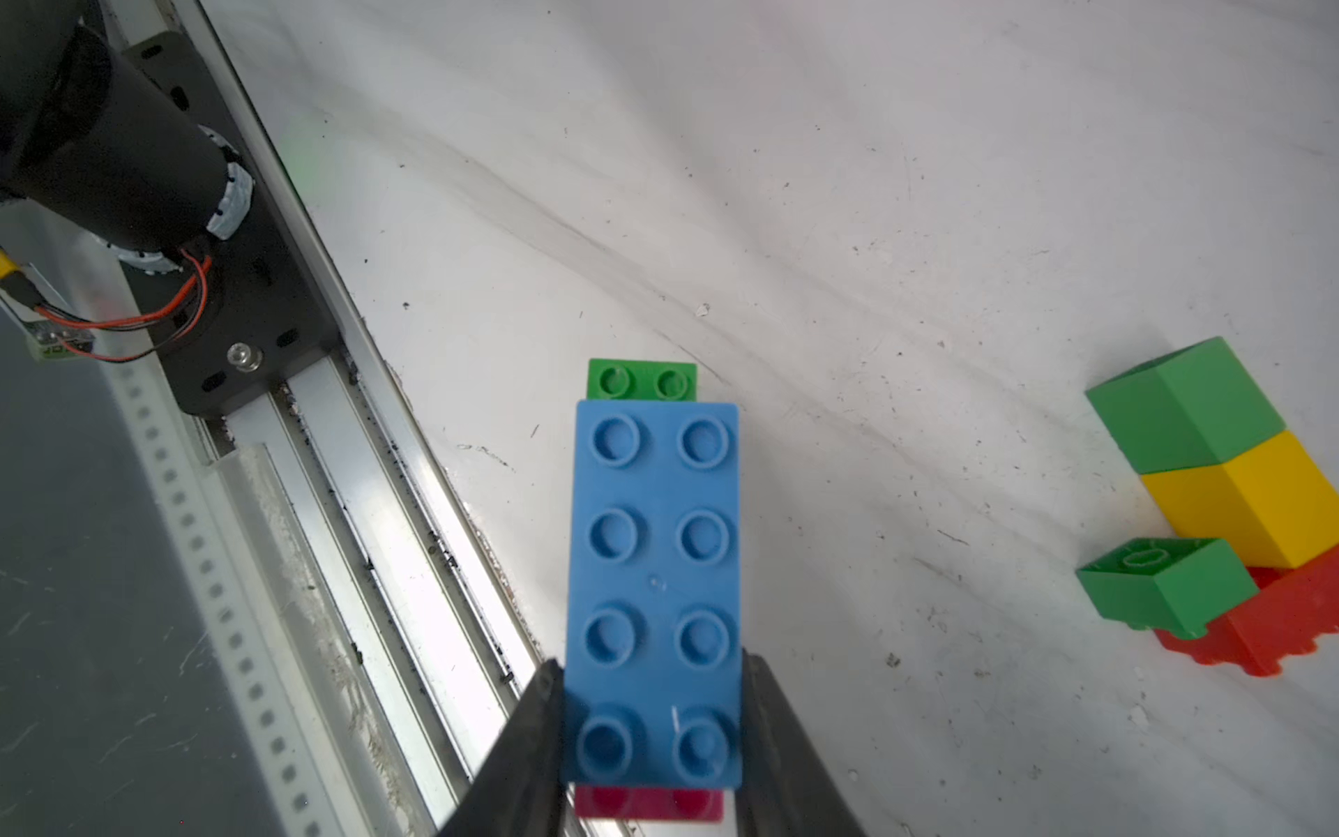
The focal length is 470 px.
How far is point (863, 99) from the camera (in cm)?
25.0
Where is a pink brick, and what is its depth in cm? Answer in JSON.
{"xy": [651, 805], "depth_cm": 8.4}
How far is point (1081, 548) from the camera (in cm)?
19.8
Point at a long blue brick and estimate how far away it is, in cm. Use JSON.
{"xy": [655, 580], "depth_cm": 8.6}
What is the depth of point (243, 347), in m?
0.20
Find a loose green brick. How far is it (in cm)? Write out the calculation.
Location: (641, 380)
Edge pixels: (588, 379), (698, 381)
Size in pixels = sqrt((698 - 588)^2 + (381 - 379)^2) = 110 px
Real size ≈ 3.1 cm
Depth = focal length * real size / size in pixels = 470 * 3.1 / 110 = 13.2 cm
